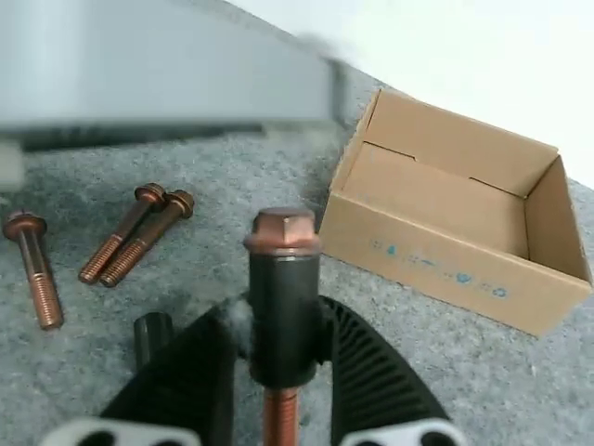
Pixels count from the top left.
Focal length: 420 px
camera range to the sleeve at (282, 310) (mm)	104
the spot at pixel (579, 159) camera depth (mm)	403
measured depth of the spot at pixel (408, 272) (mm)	255
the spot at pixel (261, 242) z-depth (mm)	104
